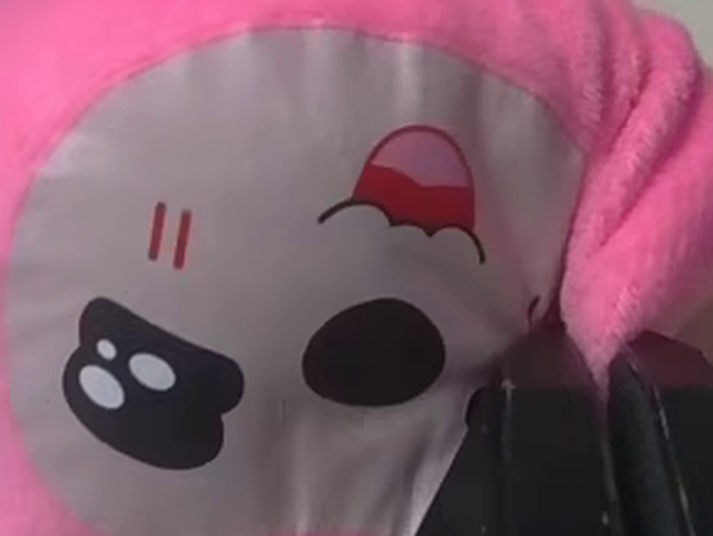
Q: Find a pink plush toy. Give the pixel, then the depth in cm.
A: (288, 313), 8.1cm
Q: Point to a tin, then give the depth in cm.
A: No tin visible.
